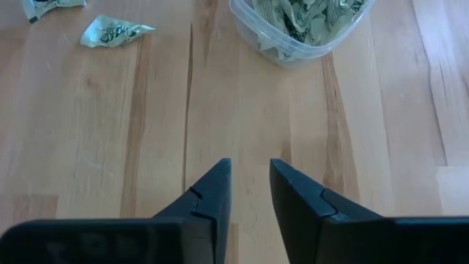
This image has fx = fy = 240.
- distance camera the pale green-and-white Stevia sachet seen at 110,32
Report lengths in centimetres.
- About 19.4 centimetres
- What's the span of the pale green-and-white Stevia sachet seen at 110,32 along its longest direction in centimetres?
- About 5.3 centimetres
